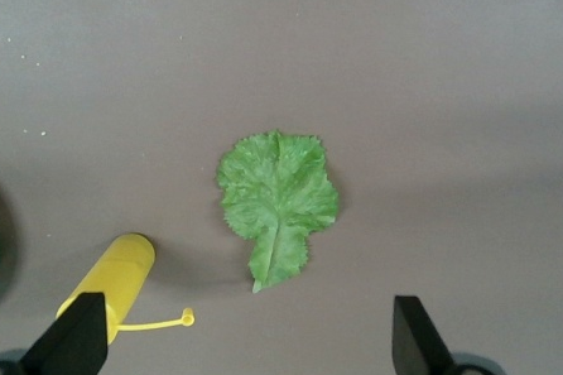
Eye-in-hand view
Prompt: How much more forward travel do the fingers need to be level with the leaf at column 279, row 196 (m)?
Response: 0.325m

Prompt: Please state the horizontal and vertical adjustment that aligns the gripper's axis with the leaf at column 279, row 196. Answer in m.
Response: Right: 0.006m, down: 0.046m

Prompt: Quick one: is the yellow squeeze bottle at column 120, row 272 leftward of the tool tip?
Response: Yes

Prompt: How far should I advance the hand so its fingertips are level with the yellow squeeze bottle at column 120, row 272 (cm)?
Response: 25.6cm

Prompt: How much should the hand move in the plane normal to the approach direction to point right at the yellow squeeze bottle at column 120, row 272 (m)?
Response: Left: 0.133m, down: 0.097m

